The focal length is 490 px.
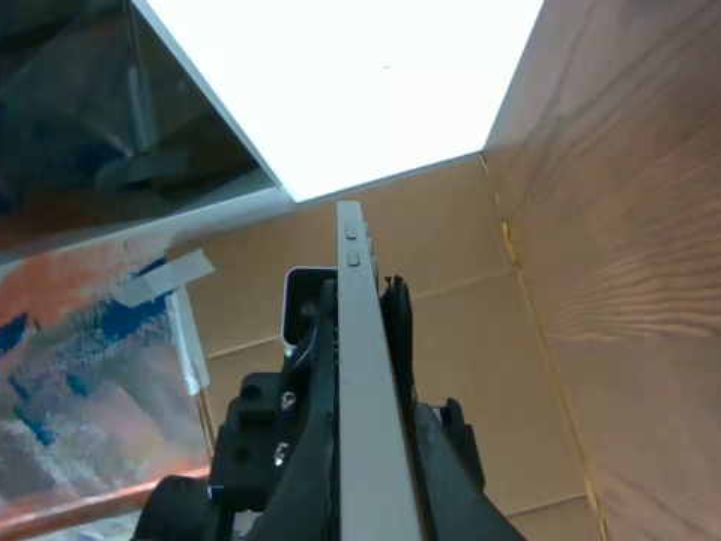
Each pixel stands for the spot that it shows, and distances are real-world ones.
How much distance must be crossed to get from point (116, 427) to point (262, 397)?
814mm

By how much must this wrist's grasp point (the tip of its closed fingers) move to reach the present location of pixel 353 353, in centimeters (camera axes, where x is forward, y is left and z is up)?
(0.1, 0.2, 1.8)

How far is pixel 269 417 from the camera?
187mm

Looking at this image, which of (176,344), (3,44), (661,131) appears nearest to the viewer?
(661,131)

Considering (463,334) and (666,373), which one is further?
(463,334)

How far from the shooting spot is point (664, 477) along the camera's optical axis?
0.51 metres

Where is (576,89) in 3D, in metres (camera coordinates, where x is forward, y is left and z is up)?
(0.471, -0.210, 0.177)

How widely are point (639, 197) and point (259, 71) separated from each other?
0.39 m

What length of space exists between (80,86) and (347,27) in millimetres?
694

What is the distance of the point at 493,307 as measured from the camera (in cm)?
82.9

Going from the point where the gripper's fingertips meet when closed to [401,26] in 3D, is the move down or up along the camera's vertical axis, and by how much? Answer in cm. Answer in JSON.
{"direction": "up", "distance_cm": 27.5}

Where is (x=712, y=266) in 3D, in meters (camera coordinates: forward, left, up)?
(0.347, -0.254, 0.003)

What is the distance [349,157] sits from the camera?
0.76m

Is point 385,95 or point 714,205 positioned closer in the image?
point 714,205

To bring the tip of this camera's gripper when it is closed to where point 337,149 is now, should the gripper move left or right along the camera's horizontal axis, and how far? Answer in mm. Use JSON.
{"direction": "left", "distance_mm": 35}

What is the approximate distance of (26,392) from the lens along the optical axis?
2.895 feet

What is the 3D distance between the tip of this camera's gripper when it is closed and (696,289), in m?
0.38

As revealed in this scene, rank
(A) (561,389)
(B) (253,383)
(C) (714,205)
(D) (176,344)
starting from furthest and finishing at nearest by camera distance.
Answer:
(D) (176,344) → (A) (561,389) → (C) (714,205) → (B) (253,383)

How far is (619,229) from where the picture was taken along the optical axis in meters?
0.46

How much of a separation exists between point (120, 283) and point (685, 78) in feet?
2.89

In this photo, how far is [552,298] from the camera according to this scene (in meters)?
0.71

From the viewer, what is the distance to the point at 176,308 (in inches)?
34.53

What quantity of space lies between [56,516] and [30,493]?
0.06 meters

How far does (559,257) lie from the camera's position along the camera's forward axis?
636 millimetres

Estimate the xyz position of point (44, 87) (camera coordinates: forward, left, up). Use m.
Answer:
(0.920, 0.601, 0.347)

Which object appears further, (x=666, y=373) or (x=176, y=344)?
(x=176, y=344)

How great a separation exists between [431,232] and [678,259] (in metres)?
0.49
